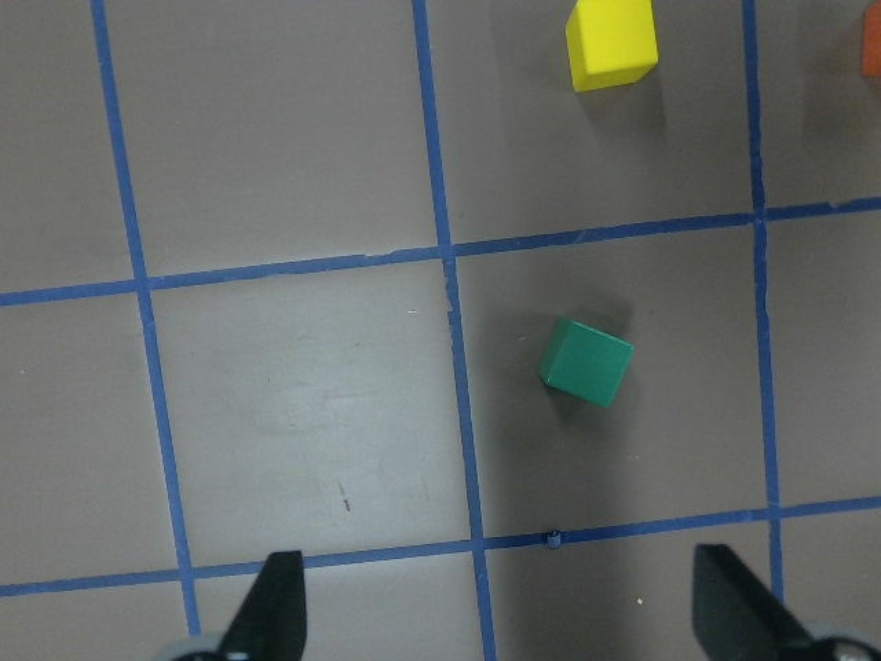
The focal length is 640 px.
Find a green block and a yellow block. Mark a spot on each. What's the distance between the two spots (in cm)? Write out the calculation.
Green block: pixel (585, 361), depth: about 44.9 cm
Yellow block: pixel (610, 33), depth: about 42.8 cm
Gap in the image plane: about 22.1 cm
Depth gap = 44.9 - 42.8 = 2.1 cm
Straight-line distance = sqrt(gap in the image plane^2 + depth gap^2) = sqrt(22.1^2 + 2.1^2) = 22.2 cm
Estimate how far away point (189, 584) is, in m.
0.52
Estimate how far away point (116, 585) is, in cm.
52.3
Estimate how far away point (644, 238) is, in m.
0.49
